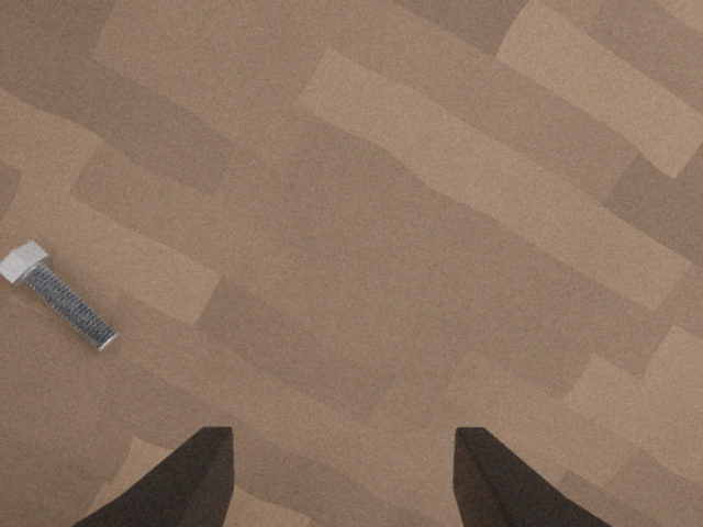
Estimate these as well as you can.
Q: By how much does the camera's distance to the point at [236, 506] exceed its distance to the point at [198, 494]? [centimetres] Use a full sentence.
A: From the viewpoint, the point at [236, 506] is farther than the point at [198, 494] by approximately 9.2 cm.
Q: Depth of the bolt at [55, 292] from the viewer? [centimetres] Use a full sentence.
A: The range from the camera to the bolt at [55, 292] is 15.8 cm.
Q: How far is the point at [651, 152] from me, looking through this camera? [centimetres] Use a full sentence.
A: The estimated depth of the point at [651, 152] from the camera is 16.3 cm.
